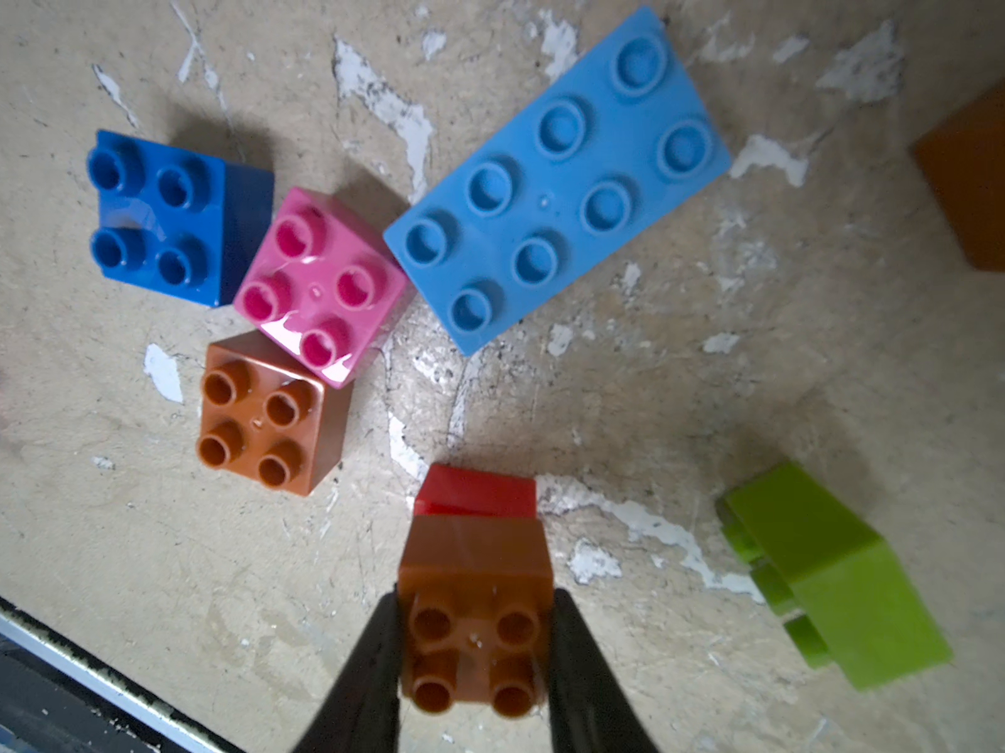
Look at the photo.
Query: How far into the scene is the long light-blue brick near (554,182), counting from the camera?
Result: That's 8.4 centimetres.
Query: how far away is the lime brick near (835,574) from the camera in this shot
Result: Somewhere near 8.4 centimetres.
Query: Looking at the picture, what's the actual width of the lime brick near (835,574)?
Result: 2.6 centimetres, roughly.
Query: How far does the blue brick near (174,214) sit from the orange-brown lego brick near (475,587)?
Result: 10.1 centimetres or so.
Query: Which one is farther, camera-wise: the red brick near (475,489) or the orange-brown lego brick near (475,587)?
Result: The red brick lies farther out.
